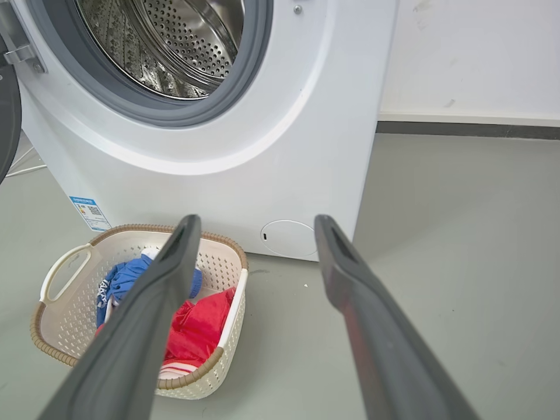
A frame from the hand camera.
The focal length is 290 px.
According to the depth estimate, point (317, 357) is 489 mm from the camera.
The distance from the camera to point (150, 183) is 515 mm.
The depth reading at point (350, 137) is 388 mm.
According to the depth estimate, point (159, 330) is 72 mm from the camera.
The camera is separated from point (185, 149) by 467 mm.
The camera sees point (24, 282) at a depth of 605 mm.
